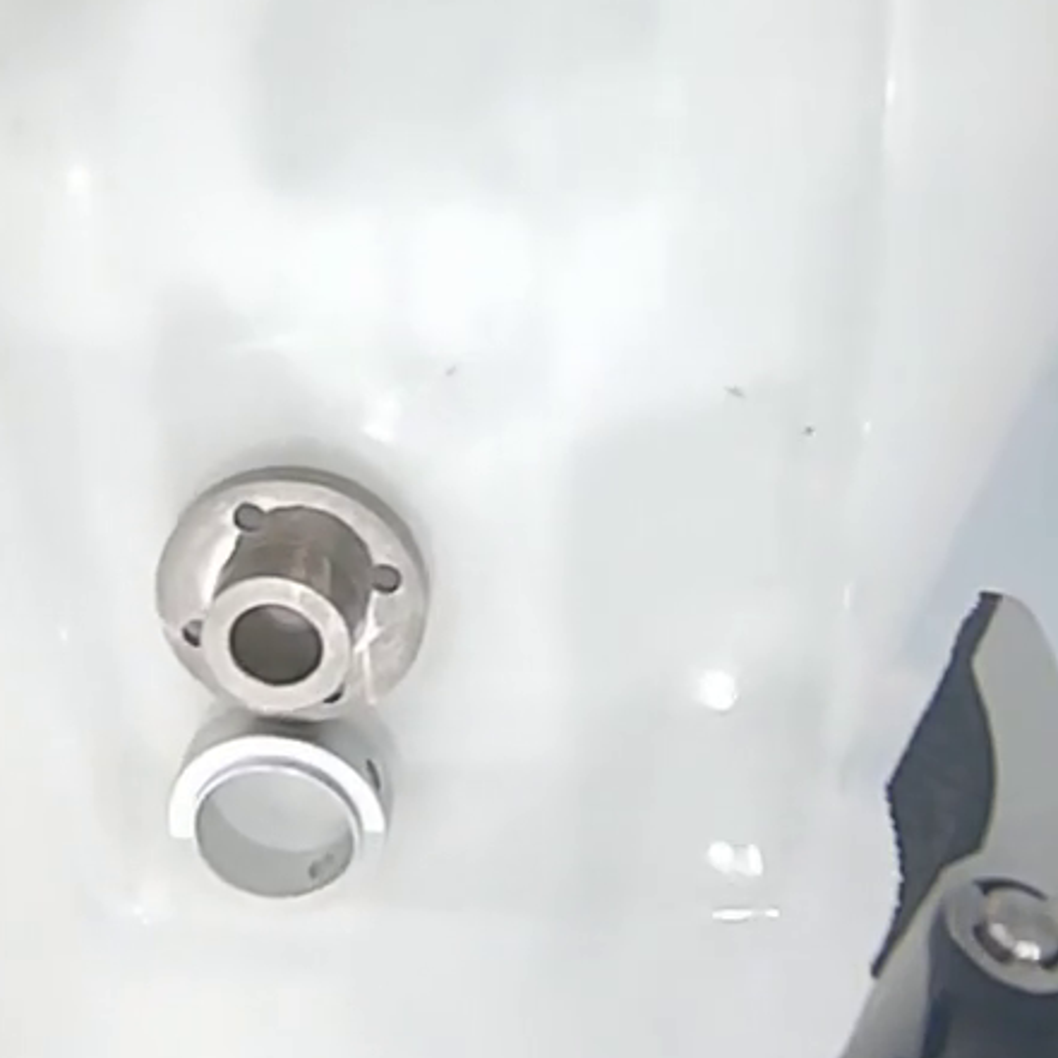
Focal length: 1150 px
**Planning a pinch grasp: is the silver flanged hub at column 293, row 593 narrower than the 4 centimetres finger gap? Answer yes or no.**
No

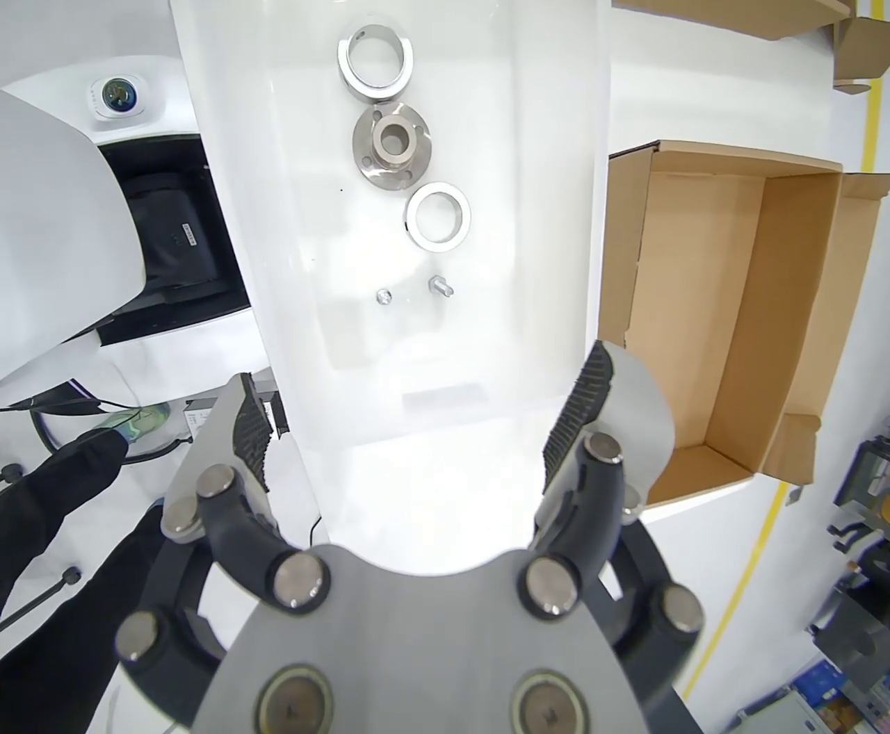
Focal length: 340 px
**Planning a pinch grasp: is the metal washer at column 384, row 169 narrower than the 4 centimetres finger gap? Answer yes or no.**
No

